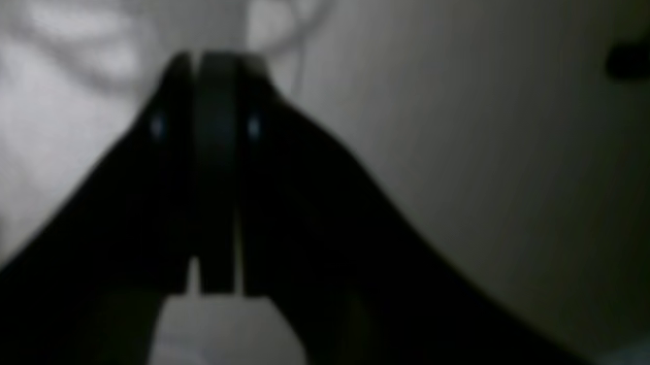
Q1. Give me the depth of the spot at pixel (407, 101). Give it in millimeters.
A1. 295 millimeters

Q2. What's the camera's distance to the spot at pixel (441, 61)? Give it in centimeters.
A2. 29.4 centimeters

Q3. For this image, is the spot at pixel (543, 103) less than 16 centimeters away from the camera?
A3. nope

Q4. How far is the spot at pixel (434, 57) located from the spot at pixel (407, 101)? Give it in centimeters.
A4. 2.6 centimeters

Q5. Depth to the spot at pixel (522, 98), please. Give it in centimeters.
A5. 32.2 centimeters

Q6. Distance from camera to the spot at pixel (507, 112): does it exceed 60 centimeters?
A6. nope

